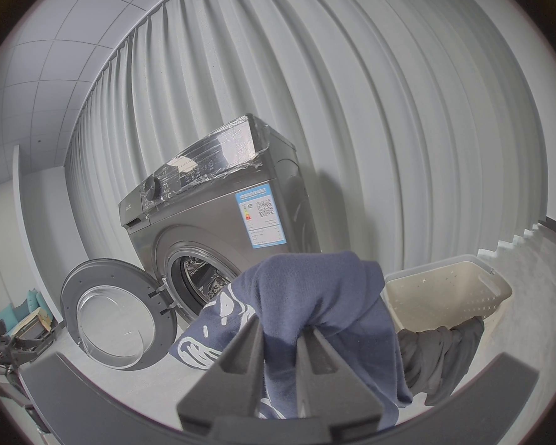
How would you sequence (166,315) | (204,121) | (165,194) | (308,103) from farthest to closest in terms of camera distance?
1. (204,121)
2. (308,103)
3. (166,315)
4. (165,194)

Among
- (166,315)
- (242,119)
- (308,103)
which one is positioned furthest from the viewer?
(308,103)

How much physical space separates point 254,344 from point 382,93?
39.04 inches

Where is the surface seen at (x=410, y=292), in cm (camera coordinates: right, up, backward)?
(46.3, -24.1, -43.7)

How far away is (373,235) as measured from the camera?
2.658 feet

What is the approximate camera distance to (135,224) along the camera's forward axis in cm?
42.3

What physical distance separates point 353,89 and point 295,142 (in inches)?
15.55

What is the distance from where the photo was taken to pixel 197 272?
0.683m

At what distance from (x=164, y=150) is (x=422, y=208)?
1.568 metres

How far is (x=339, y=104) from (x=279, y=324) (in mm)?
935

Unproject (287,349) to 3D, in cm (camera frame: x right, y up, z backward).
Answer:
(0.5, -6.3, -6.7)

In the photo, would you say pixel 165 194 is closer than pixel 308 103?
Yes

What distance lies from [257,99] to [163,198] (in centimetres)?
73.6

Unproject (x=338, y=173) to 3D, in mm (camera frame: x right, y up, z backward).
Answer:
(280, 225, -709)

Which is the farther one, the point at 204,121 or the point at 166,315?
the point at 204,121

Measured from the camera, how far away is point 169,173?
12.61 inches

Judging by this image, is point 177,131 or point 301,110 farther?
point 177,131

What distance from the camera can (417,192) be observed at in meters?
0.649

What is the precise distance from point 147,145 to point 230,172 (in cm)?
119.5

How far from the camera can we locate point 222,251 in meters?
0.351

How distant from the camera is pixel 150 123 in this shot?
34.23 inches

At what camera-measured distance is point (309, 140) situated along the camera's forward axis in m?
0.764

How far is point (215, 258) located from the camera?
367 mm
